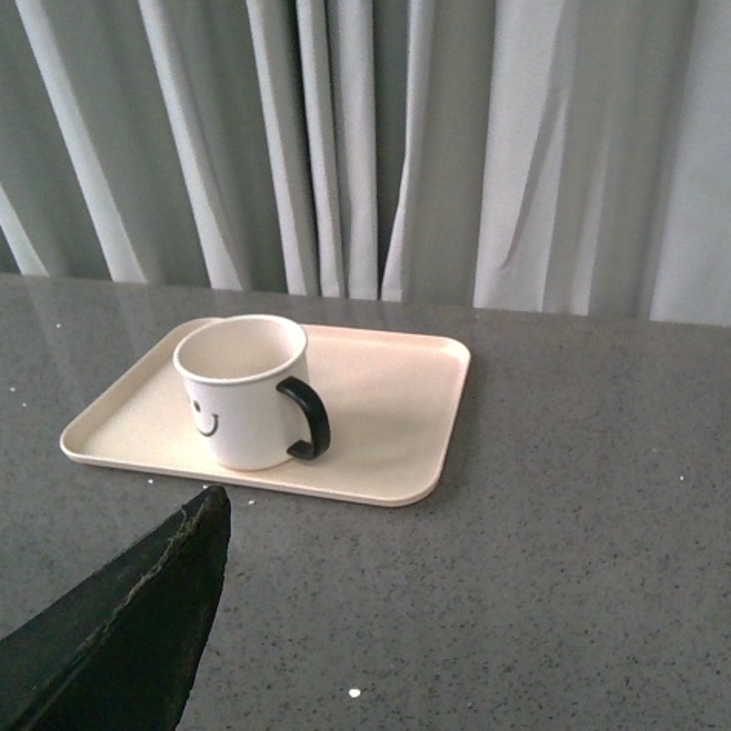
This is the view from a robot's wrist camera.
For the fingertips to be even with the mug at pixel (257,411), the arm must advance 11.1 in.
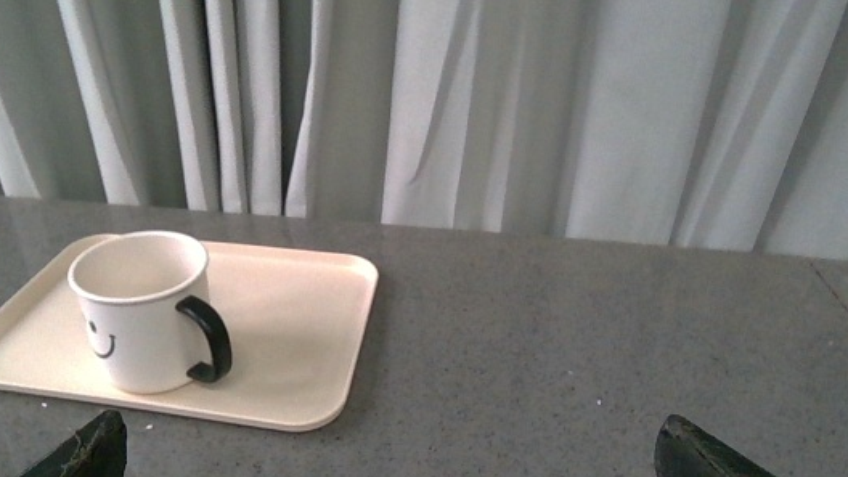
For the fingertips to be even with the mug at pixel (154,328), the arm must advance 11.1 in.
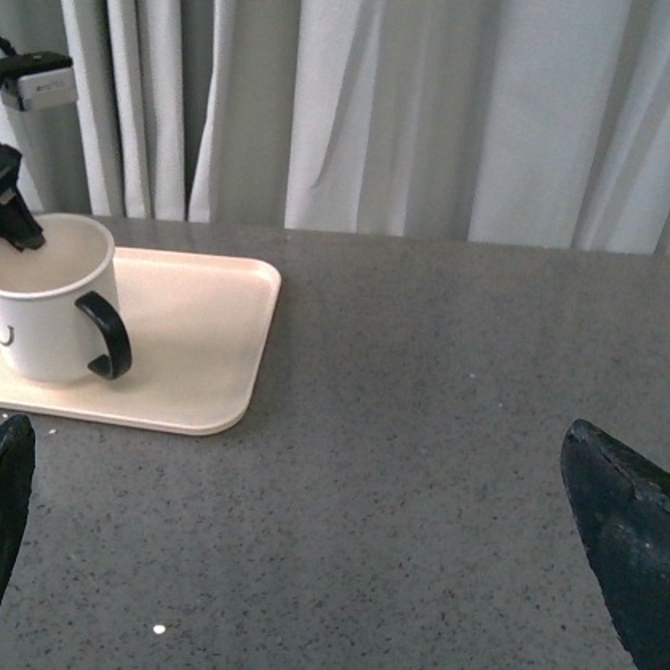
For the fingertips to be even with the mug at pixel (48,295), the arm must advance 10.8 in.
